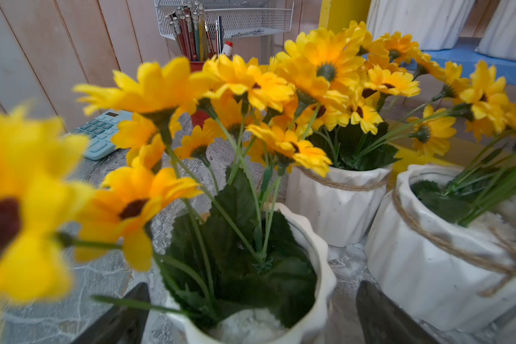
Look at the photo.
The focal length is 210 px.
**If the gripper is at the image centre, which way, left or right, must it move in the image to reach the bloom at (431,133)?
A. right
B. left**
A

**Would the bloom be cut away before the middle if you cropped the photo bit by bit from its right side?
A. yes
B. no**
A

